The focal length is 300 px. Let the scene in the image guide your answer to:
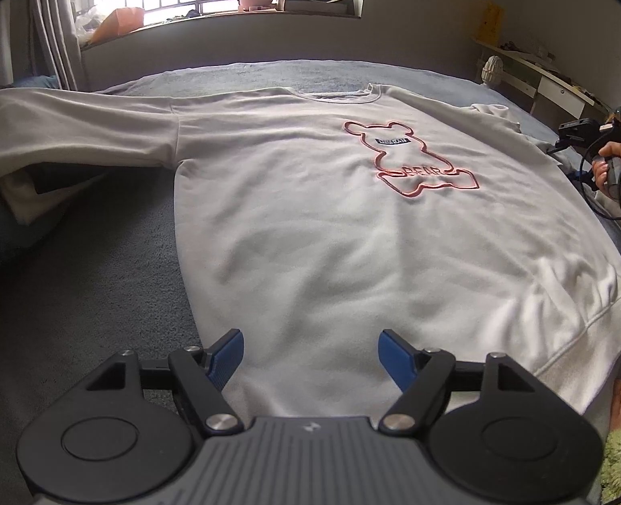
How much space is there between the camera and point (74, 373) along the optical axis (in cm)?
14.3

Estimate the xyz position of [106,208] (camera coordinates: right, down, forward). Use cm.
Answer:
(-21.0, -4.8, 25.6)

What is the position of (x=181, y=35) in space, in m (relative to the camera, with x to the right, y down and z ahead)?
(-0.634, -1.086, 1.103)

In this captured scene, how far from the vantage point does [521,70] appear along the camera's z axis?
1.063 metres

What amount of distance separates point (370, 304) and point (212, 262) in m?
0.115

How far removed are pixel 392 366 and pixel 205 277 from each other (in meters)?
0.139

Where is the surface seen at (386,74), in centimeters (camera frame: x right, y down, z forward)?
(19.9, -46.6, 66.8)

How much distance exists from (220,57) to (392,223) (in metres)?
1.471

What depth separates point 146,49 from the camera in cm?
109.5

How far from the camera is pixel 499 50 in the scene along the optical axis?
3.670 feet

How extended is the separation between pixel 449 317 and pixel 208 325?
6.38 inches

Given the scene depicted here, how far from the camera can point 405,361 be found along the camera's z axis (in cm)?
10.3

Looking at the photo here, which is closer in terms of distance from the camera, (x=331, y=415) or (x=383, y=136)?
(x=331, y=415)

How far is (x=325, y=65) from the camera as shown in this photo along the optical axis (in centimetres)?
68.7

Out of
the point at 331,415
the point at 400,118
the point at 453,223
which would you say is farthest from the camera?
the point at 400,118

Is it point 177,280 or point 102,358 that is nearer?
point 102,358

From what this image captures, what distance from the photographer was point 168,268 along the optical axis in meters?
0.208

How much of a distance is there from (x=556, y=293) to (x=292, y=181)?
275 mm

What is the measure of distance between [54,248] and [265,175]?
230mm

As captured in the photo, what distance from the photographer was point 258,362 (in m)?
0.165

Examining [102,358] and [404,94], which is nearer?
[102,358]

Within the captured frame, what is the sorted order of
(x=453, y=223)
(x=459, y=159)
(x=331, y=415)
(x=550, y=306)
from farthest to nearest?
(x=459, y=159)
(x=453, y=223)
(x=550, y=306)
(x=331, y=415)

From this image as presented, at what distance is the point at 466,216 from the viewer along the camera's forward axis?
0.268m
